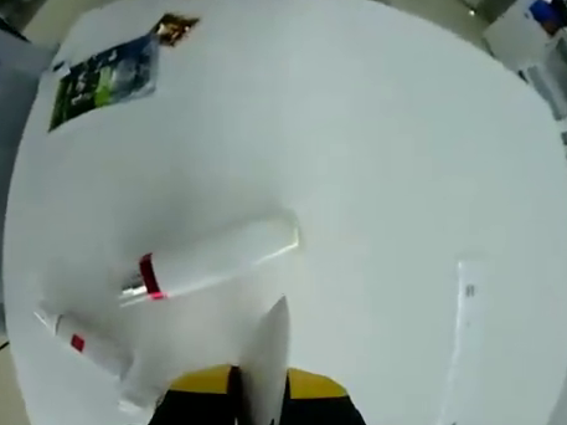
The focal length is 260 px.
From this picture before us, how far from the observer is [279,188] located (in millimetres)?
245

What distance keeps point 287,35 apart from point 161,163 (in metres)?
0.230

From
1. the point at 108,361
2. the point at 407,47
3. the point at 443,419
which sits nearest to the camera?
the point at 108,361

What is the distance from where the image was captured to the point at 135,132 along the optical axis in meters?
0.237

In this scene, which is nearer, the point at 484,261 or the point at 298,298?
the point at 298,298

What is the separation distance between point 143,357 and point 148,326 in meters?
0.033

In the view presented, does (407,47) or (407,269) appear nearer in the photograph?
(407,269)

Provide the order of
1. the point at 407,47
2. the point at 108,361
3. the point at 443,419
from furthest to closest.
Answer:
the point at 407,47, the point at 443,419, the point at 108,361

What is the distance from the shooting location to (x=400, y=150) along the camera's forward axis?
0.275 metres

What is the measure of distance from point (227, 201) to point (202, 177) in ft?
0.112

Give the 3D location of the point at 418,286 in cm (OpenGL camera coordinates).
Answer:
(14.7, -7.4, -24.8)

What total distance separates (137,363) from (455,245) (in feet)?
1.210

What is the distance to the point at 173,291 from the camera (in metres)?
0.182

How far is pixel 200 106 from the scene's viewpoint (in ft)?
0.825

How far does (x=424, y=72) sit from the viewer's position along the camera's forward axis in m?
0.315

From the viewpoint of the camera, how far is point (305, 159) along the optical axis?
0.254 metres

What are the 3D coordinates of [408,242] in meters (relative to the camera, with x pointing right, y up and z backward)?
(0.133, -0.028, -0.255)

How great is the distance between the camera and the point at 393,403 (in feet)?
0.723

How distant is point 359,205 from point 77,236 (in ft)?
0.947

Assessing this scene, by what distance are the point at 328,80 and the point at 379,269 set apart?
0.217 metres

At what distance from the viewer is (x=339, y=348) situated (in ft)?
0.736

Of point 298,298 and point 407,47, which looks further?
point 407,47

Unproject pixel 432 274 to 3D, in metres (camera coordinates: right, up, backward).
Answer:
(0.167, -0.062, -0.253)
